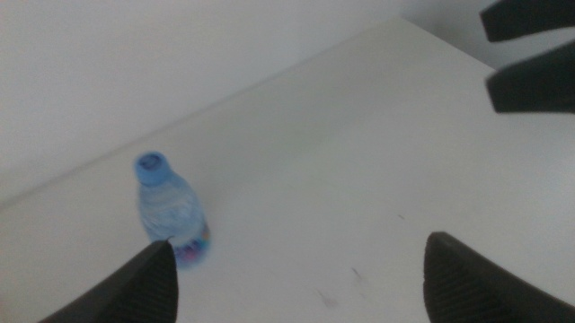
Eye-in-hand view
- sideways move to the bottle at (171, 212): left by 12.4 cm
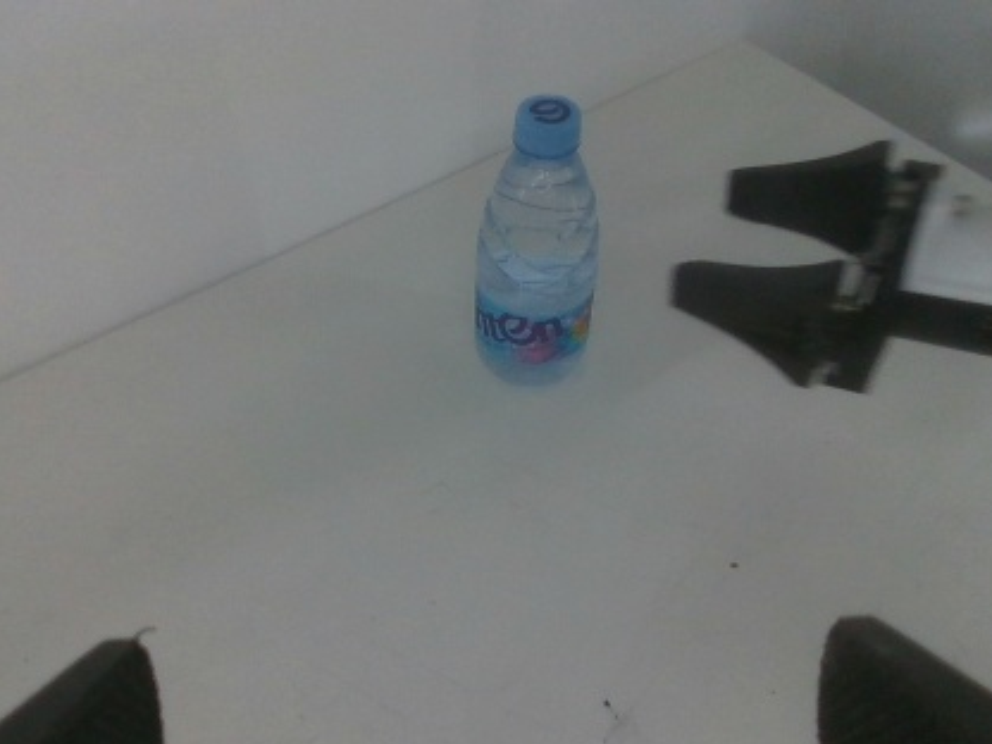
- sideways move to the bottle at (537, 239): right by 3.8 cm
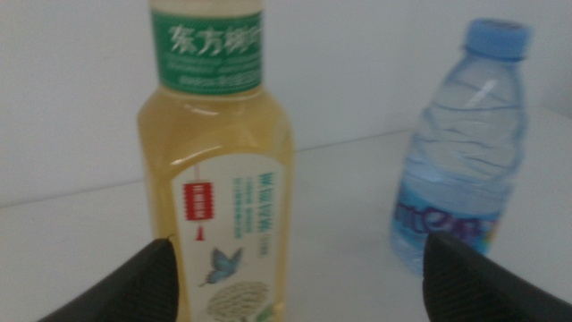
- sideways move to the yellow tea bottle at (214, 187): left by 3.2 cm
